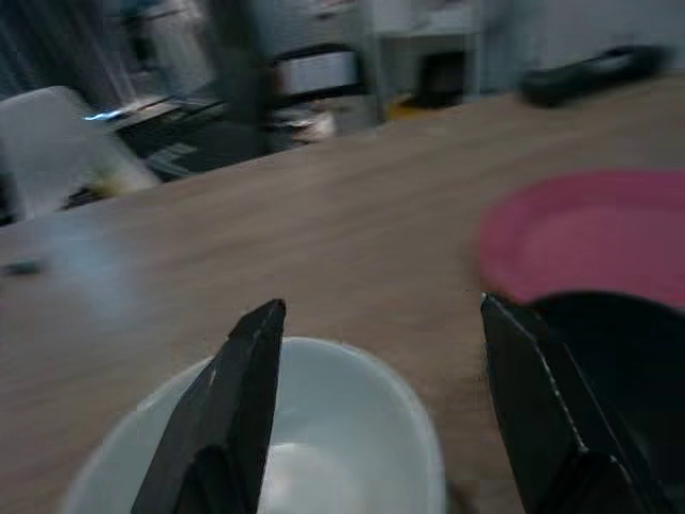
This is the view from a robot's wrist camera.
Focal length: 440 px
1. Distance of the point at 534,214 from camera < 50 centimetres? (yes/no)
Yes.
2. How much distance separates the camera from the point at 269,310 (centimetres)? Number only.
10.0
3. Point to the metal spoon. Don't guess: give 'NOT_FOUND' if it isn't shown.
NOT_FOUND
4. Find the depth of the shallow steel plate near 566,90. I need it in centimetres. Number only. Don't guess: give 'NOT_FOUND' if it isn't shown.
NOT_FOUND
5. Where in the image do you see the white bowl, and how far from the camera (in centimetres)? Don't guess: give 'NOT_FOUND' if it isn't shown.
354,369, 21.5 centimetres
